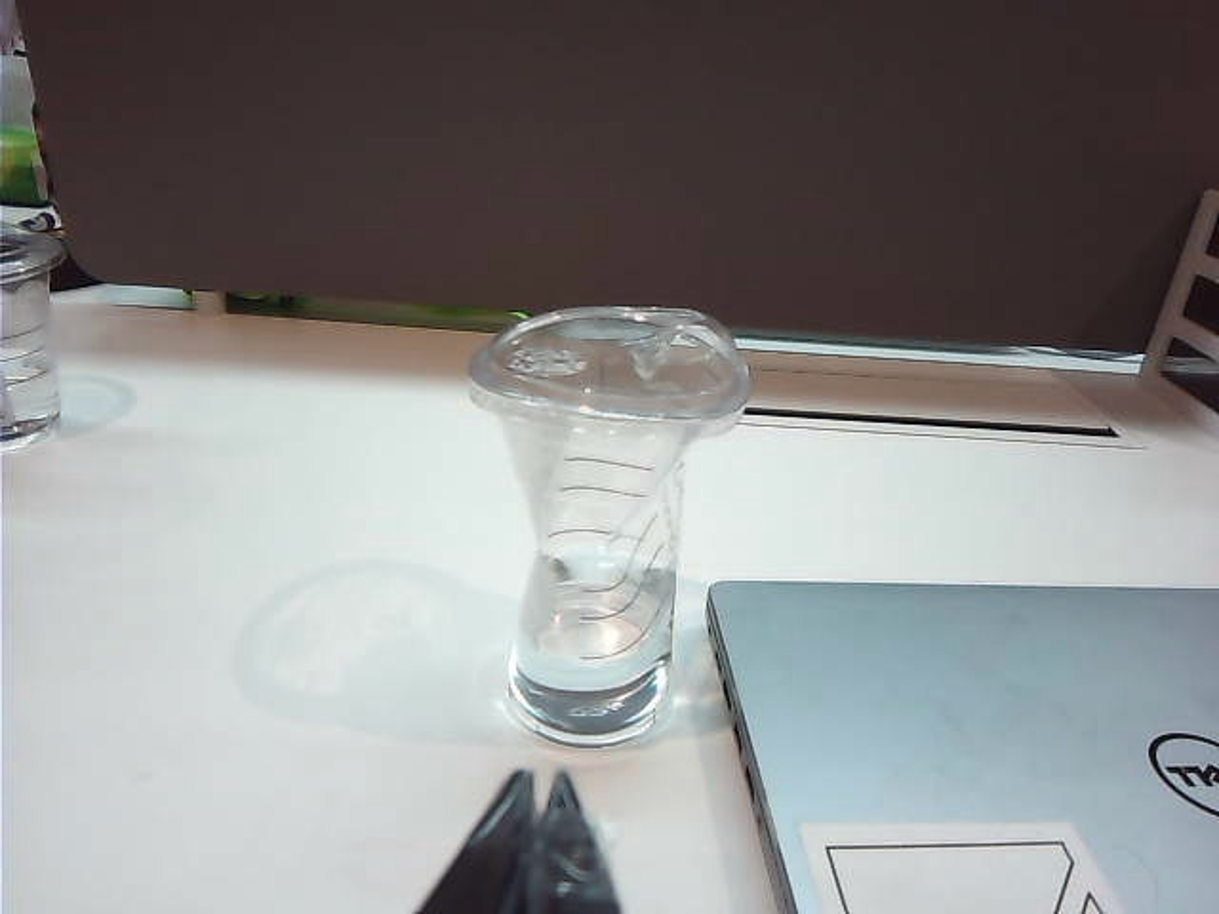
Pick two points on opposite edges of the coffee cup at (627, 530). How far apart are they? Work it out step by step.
Actual size: about 16.1 cm
Edge pixels: (600, 307), (652, 724)
Size in pixels = sqrt((652 - 600)^2 + (724 - 307)^2) = 420 px
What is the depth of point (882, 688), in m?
0.331
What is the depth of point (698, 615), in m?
0.397
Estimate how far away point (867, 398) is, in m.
0.654
